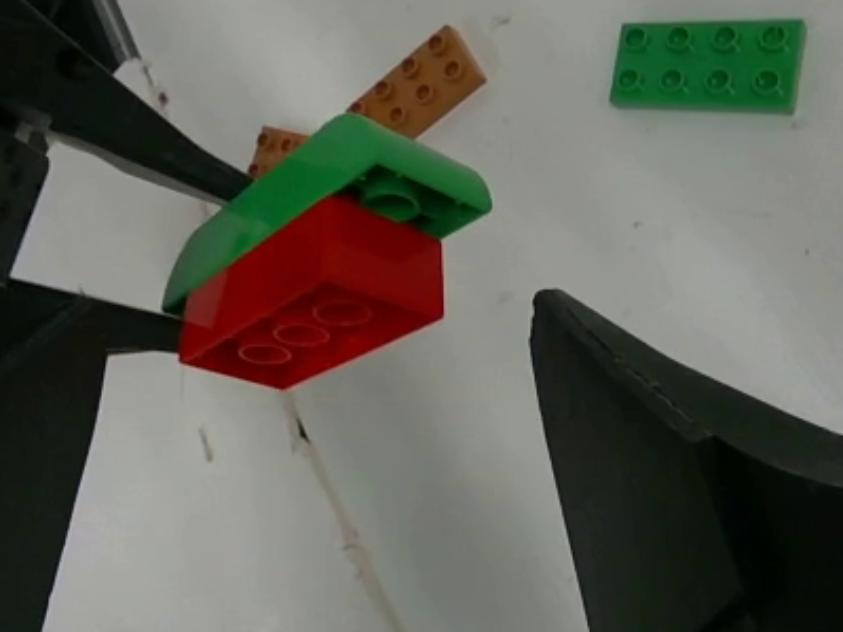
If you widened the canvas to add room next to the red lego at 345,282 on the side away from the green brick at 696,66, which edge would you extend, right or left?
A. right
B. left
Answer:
B
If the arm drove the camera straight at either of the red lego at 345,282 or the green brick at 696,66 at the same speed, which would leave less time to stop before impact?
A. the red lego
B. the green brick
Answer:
A
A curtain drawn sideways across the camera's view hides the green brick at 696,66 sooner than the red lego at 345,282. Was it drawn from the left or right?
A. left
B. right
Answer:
B
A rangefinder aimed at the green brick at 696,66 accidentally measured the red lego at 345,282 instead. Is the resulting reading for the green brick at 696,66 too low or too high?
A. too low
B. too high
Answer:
A
